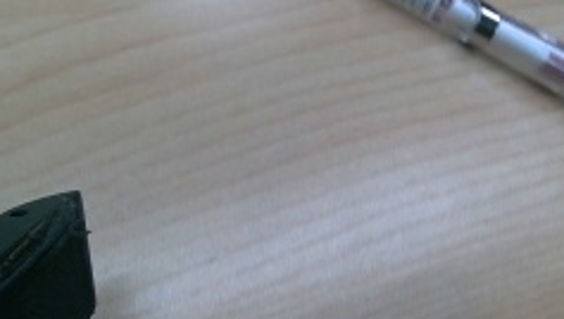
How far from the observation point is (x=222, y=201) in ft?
0.378

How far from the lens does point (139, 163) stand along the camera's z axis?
0.118 metres

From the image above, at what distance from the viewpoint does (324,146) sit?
126 mm

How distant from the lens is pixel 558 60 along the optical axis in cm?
13.9

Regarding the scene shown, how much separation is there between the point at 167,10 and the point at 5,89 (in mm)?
46

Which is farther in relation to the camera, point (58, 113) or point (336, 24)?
point (336, 24)

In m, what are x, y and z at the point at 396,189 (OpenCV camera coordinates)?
(0.027, 0.007, 0.122)

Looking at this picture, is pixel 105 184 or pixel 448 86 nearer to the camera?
pixel 105 184

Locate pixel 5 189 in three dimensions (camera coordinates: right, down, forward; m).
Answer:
(-0.059, 0.007, 0.111)

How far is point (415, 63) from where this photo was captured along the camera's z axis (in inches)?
5.63

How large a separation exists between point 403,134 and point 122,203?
69 mm

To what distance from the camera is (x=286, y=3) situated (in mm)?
149

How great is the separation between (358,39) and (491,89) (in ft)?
0.127

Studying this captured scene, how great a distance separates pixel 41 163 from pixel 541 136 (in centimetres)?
12.3

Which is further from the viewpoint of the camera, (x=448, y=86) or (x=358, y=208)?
(x=448, y=86)

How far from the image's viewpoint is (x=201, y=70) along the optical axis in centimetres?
13.3

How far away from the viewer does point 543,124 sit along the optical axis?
0.450ft

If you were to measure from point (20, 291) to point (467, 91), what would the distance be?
0.118 metres

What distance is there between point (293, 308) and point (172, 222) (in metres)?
0.032

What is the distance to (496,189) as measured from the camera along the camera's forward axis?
12.5 centimetres

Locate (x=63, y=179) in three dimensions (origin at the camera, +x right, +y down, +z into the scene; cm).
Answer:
(-4.8, 0.5, 11.3)
